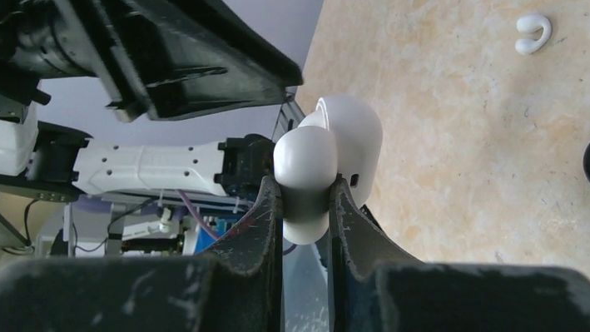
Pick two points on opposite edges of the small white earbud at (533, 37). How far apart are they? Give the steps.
True size ~ 2.7 cm
Endpoints: (533, 14), (533, 52)
Size in pixels = 52 - 14 = 38 px
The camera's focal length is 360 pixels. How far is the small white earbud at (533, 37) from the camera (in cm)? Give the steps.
Depth = focal length * true size / size in pixels = 360 * 2.7 / 38 = 25.6 cm
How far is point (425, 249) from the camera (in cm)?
33.0
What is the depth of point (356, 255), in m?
0.073
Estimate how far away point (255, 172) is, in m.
0.481
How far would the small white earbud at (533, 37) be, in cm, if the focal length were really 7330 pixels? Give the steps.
Depth = focal length * true size / size in pixels = 7330 * 2.7 / 38 = 520.8 cm
